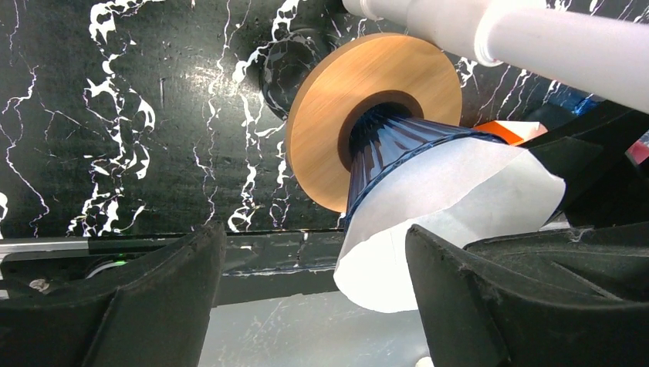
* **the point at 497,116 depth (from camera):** 44.6 centimeters
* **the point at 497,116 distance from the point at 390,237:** 39.1 centimeters
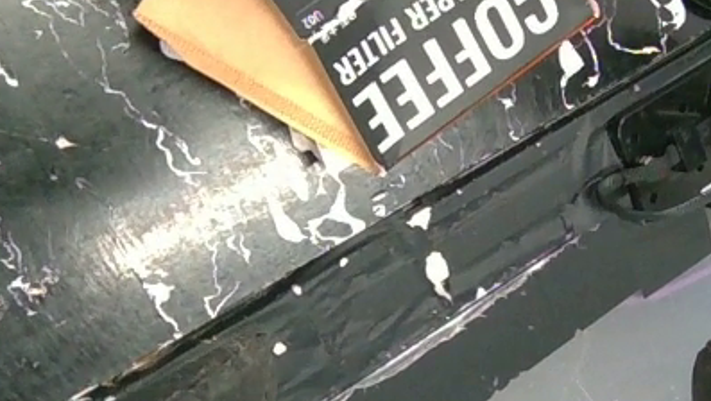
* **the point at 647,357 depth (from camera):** 47.2 centimeters
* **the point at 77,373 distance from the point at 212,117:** 12.6 centimeters
